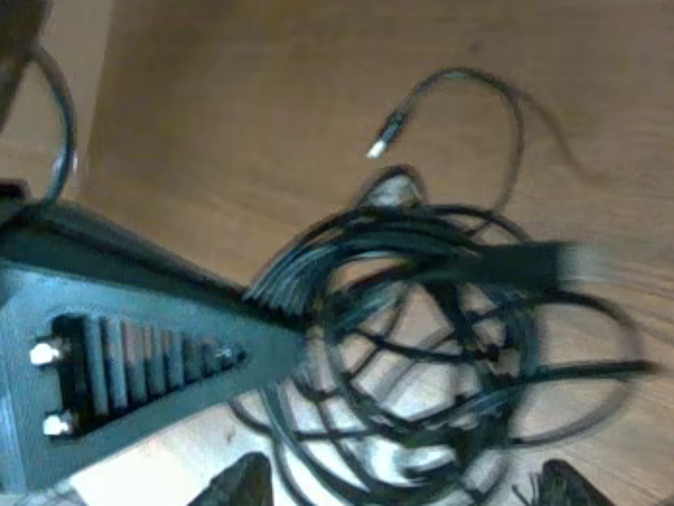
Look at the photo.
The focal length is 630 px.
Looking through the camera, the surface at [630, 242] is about 299 millimeters away.
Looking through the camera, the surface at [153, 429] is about 174 millimeters away.
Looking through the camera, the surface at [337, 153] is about 477 millimeters away.
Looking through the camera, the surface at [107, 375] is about 171 millimeters away.
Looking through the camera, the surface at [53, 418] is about 165 millimeters away.
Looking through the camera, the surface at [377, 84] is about 451 millimeters away.
